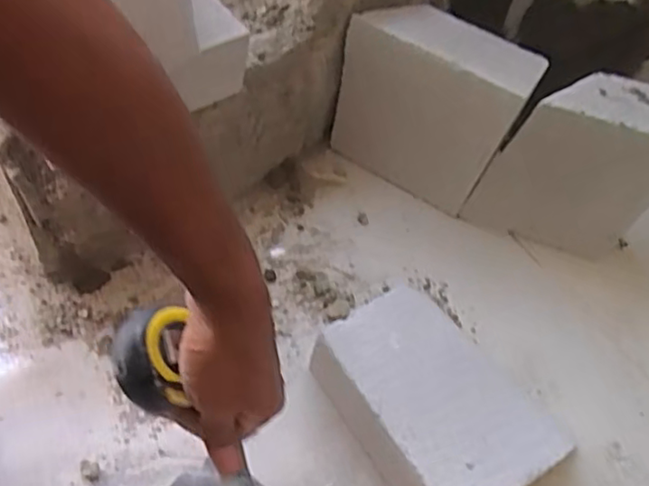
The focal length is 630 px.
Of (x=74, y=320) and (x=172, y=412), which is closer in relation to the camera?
(x=172, y=412)

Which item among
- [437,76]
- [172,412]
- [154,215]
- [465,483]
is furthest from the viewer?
[437,76]

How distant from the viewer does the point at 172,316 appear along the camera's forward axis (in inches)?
16.54

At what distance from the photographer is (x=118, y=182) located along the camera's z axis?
0.312 meters

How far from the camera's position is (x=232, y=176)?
2.337ft

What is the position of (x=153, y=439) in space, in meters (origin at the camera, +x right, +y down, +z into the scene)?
(-0.158, 0.181, 0.571)

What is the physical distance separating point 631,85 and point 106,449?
61.6cm

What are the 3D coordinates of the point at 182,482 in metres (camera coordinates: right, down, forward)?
(-0.124, 0.206, 0.539)

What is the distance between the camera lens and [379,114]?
74.1cm

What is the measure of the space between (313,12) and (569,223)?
371 mm

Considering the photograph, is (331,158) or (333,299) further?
(331,158)

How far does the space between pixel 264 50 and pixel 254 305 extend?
0.357m

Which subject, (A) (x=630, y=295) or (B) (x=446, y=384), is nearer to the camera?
(B) (x=446, y=384)

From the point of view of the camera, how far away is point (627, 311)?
0.741 meters

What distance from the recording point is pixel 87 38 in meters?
0.240

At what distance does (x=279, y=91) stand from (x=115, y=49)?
1.371 feet

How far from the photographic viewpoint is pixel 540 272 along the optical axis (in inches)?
29.68

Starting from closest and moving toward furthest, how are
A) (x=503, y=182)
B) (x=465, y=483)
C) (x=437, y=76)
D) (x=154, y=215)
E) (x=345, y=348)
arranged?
(x=154, y=215)
(x=465, y=483)
(x=345, y=348)
(x=437, y=76)
(x=503, y=182)

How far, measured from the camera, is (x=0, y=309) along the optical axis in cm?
61.0

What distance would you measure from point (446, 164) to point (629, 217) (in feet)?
0.646

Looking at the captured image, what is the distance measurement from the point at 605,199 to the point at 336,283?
0.975 feet

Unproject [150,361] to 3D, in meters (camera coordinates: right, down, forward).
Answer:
(-0.111, 0.075, 0.392)

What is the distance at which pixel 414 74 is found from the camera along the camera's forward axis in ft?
2.204
